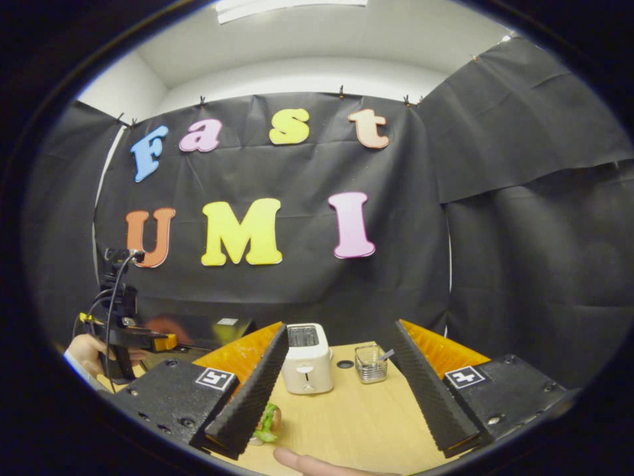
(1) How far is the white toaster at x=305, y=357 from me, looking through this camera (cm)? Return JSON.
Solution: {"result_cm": 42.1}
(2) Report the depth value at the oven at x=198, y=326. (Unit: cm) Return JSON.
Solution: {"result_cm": 49.7}
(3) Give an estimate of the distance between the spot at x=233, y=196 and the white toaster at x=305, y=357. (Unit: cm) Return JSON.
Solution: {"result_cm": 75.4}
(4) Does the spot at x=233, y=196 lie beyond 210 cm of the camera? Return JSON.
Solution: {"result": false}
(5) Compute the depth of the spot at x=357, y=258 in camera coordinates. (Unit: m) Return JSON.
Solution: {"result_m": 0.854}
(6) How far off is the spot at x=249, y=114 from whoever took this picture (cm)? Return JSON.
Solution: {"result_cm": 90.2}
